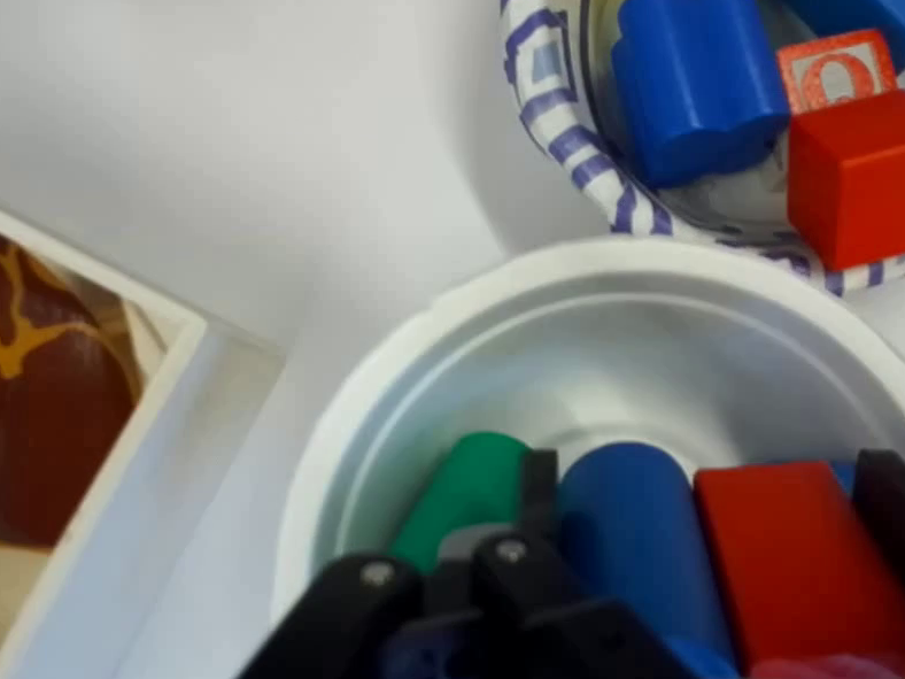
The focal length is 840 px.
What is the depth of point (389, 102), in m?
0.243
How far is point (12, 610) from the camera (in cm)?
22.5
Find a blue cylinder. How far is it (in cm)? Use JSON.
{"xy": [632, 542], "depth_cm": 14.8}
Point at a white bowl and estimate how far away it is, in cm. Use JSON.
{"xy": [658, 341], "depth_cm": 21.2}
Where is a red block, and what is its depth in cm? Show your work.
Position in the image: (878, 149)
Endpoints: (856, 100), (897, 254)
Size in pixels = sqrt((897 - 856)**2 + (254 - 100)**2) = 159 px
Actual size ~ 3.9 cm
Distance from the camera = focal length * actual size / size in pixels = 840 * 3.9 / 159 = 20.6 cm
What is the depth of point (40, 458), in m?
0.206
